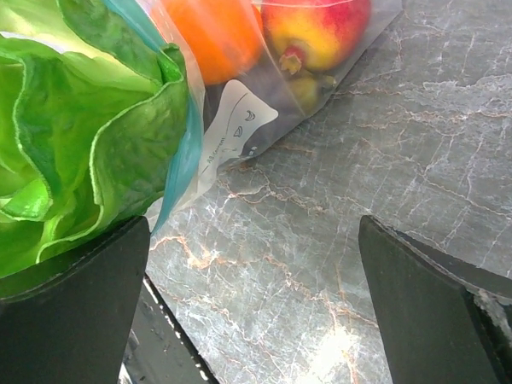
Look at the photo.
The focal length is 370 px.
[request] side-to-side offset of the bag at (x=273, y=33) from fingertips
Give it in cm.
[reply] right: 1.1
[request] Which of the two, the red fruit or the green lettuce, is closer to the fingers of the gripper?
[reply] green lettuce
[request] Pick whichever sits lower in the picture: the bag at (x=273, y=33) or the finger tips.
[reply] the finger tips
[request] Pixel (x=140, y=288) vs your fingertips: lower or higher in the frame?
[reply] lower
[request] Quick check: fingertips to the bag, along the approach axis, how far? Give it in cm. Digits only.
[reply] 13.6
